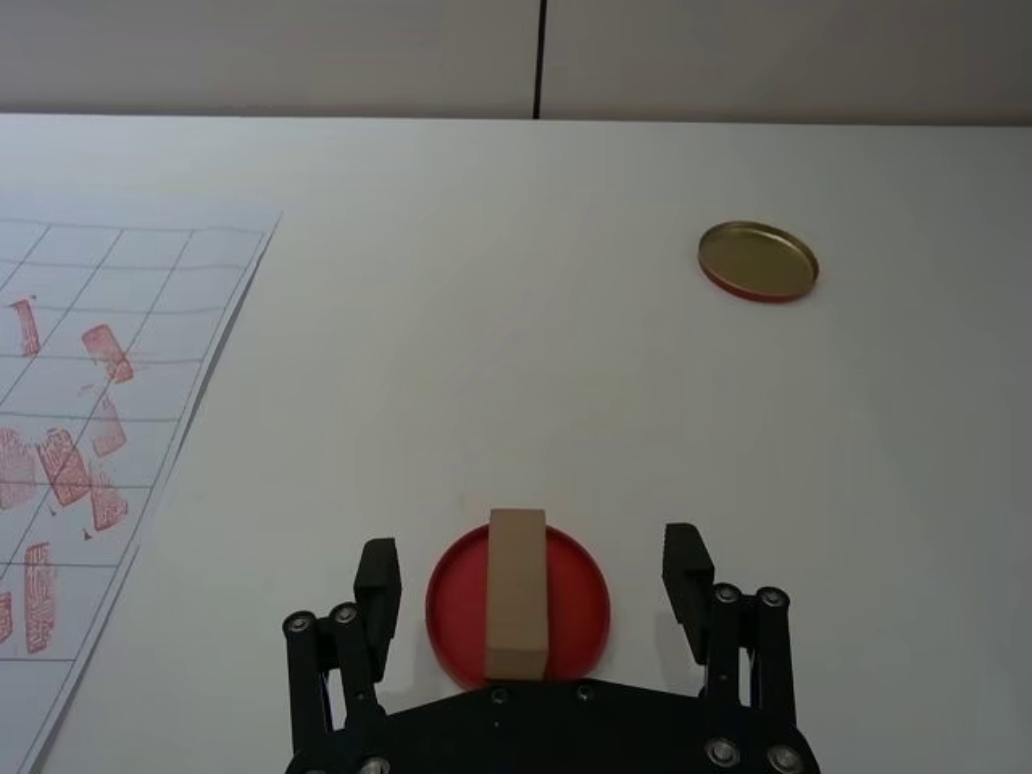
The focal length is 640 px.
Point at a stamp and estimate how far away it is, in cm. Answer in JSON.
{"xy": [516, 589], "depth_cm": 19.5}
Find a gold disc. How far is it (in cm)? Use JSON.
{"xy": [758, 260], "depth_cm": 35.9}
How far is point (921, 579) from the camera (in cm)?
24.4
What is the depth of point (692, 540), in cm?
17.0
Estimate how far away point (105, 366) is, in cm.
28.8
